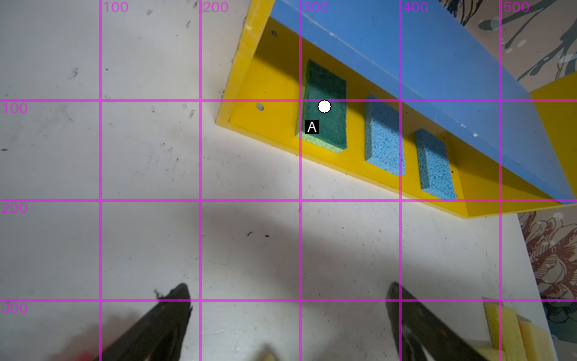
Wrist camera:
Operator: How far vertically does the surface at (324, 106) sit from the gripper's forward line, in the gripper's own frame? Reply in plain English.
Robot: To bring the jaws onto the surface at (324, 106) vertically in the wrist view, the gripper should travel 4.3 cm up.
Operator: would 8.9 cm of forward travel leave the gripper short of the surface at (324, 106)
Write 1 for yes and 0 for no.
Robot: 1
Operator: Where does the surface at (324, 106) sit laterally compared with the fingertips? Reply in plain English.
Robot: Centering the tool tip on the surface at (324, 106) calls for a sideways translation of 5.3 cm to the right.
